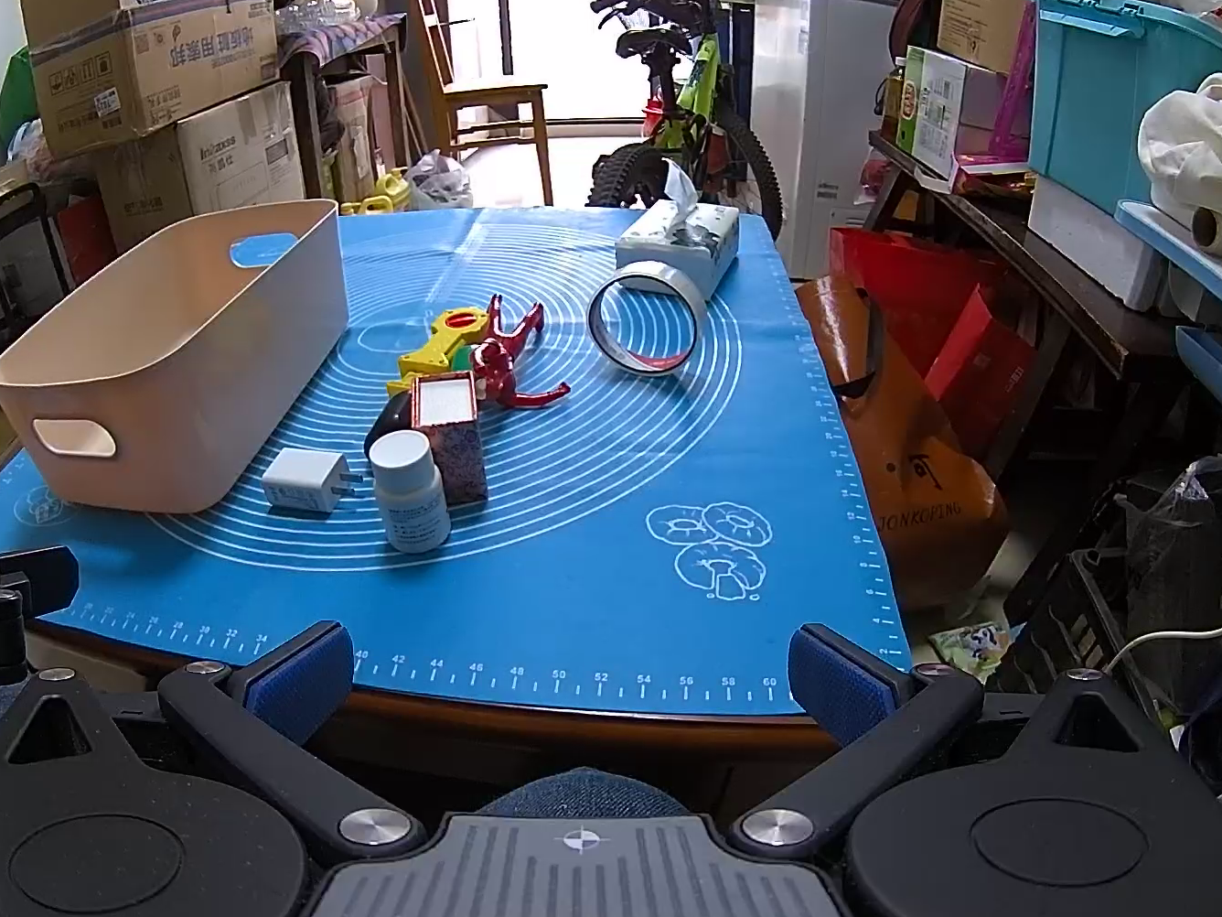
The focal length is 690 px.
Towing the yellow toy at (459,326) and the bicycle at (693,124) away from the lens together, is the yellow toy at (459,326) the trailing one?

Yes.

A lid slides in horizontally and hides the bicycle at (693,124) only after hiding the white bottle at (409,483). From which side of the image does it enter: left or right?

Left.

